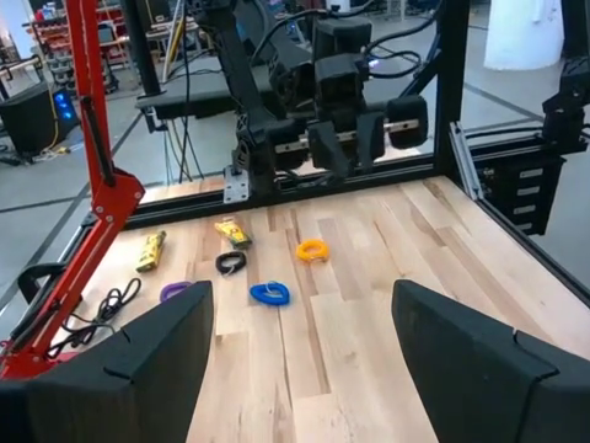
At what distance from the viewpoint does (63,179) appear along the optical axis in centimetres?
357.9

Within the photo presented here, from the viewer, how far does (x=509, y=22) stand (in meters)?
3.935

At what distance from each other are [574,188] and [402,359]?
7.586ft

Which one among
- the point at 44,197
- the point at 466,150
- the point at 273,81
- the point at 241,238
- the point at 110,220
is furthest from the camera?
the point at 44,197

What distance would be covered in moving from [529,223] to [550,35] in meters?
3.972

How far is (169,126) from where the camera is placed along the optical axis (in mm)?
1216

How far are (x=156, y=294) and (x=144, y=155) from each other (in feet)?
11.041

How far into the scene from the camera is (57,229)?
109.63 inches

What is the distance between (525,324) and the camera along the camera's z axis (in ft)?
1.544

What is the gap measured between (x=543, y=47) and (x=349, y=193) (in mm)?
4228

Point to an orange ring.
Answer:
[314,251]

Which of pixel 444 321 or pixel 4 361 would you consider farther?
pixel 4 361

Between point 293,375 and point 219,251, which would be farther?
point 219,251

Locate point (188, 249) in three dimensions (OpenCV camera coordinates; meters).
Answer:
(-0.189, 0.049, 0.692)

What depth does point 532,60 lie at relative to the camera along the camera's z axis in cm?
405.6

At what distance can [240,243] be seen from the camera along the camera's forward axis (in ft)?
2.165

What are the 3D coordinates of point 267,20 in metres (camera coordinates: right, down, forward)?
(-0.042, -0.295, 0.583)

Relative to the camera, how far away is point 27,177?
373.0 centimetres
